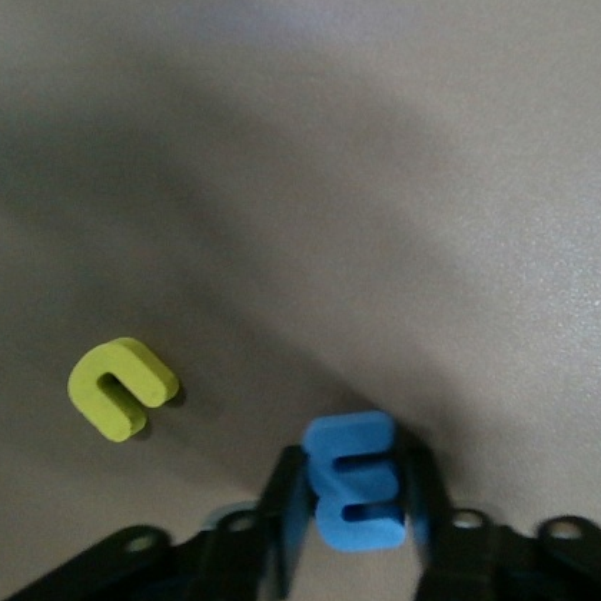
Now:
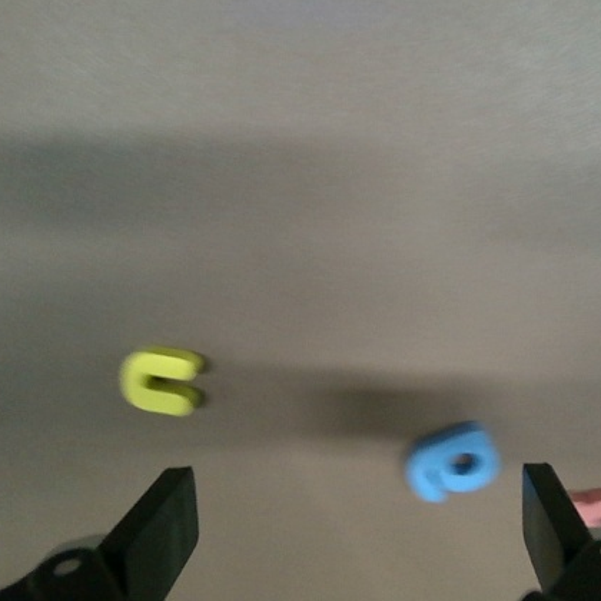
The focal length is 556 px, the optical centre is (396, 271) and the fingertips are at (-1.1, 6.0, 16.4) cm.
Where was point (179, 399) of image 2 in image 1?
[118, 413]
